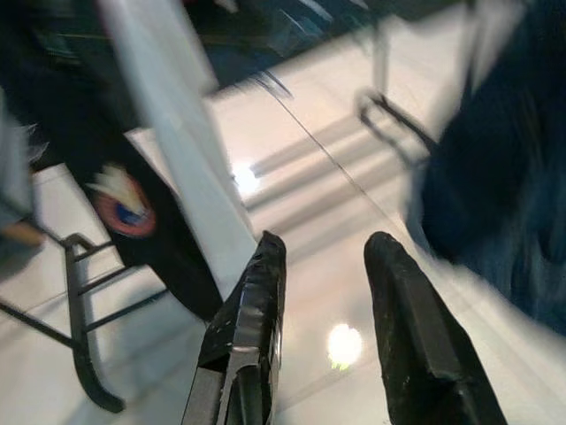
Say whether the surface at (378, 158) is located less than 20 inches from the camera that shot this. no
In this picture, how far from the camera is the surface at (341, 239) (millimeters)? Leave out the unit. 936
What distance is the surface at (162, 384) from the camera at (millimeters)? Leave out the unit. 799
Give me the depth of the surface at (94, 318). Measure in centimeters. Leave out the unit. 87.7
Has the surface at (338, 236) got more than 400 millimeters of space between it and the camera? yes
